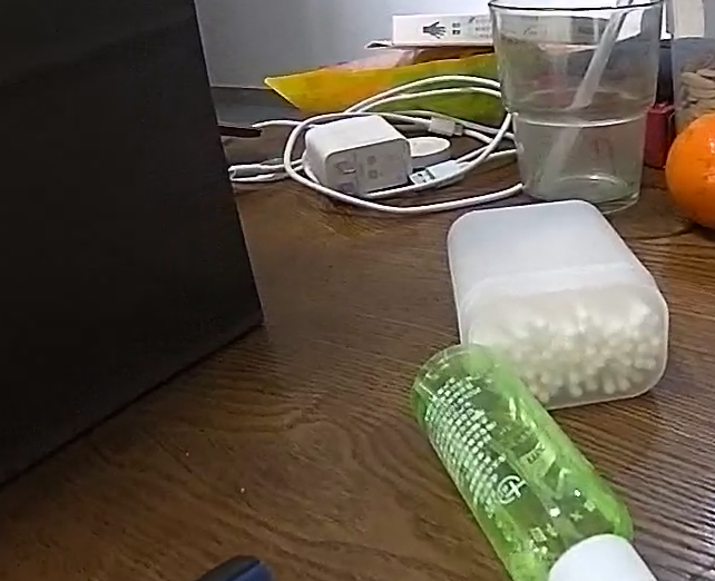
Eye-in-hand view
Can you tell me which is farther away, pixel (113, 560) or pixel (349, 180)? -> Pixel (349, 180)
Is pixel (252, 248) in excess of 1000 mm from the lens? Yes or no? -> No
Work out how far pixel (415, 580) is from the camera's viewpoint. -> 206 mm
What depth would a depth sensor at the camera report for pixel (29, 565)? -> 234 mm
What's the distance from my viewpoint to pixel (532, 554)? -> 178 mm
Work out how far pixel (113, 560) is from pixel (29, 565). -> 30 mm
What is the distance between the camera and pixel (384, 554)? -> 216 mm
